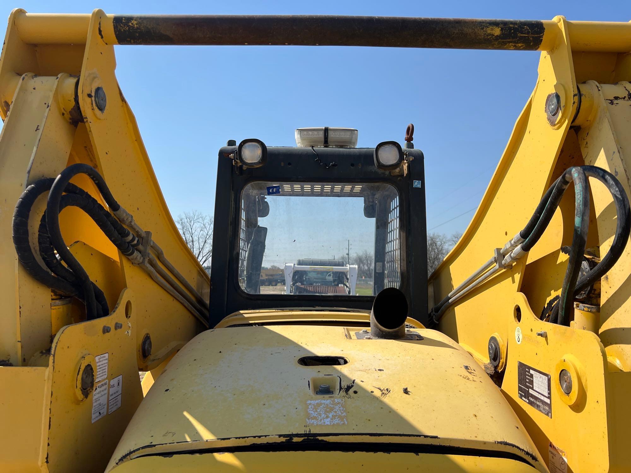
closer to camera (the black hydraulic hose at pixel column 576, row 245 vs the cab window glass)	the black hydraulic hose
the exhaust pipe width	0.1 metres
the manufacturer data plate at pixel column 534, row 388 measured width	0.1 metres
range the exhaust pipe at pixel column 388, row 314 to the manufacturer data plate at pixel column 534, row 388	0.4 metres
